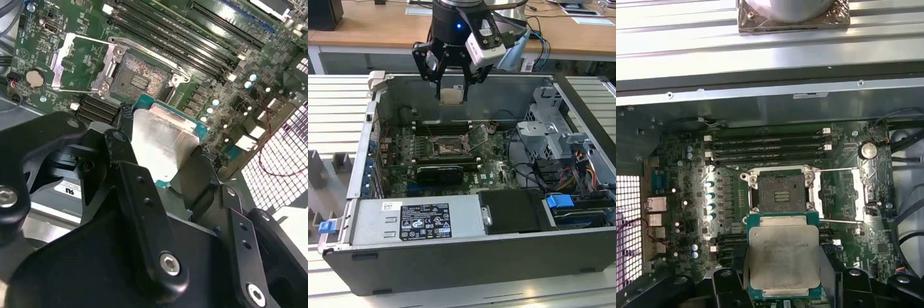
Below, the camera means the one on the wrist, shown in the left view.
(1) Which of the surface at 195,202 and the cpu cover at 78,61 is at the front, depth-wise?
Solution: The surface at 195,202
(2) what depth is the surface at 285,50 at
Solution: 28.2 cm
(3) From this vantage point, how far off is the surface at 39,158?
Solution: 8.2 cm
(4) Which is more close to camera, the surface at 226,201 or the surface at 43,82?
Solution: The surface at 226,201
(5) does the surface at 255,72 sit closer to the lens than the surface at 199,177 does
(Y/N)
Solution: N
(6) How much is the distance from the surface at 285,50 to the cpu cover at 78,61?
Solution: 23.1 cm
